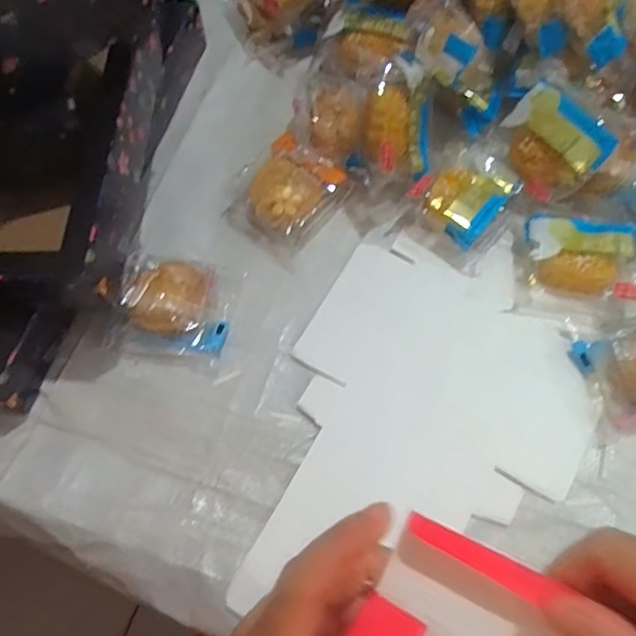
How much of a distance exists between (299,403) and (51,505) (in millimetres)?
204

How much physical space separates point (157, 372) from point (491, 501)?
287 millimetres

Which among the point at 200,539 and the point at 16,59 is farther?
the point at 200,539

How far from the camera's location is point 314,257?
20.14 inches

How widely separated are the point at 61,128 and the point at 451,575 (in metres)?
0.39

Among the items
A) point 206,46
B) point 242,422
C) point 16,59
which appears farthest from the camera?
point 206,46

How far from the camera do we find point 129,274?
1.555ft

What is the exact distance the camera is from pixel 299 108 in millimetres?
510

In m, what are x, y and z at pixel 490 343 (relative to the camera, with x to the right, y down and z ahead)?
(0.144, 0.021, 0.471)

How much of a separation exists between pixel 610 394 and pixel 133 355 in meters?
0.39

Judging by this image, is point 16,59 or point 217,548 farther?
point 217,548

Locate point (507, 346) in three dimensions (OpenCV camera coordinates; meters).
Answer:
(0.159, 0.024, 0.470)

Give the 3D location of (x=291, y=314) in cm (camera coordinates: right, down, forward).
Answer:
(-2.3, -0.3, 48.9)

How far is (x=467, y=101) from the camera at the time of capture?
1.721 ft

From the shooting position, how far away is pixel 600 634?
0.666ft

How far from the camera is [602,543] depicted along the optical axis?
8.73 inches

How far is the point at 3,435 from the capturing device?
460 mm

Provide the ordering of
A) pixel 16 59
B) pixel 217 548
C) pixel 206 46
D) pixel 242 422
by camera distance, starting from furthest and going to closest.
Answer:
pixel 206 46, pixel 242 422, pixel 217 548, pixel 16 59

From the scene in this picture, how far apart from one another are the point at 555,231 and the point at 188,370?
331mm

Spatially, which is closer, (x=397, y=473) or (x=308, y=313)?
(x=397, y=473)

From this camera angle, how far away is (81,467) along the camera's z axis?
1.460 ft

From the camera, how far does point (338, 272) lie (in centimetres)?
50.5

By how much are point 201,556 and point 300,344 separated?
0.592 ft
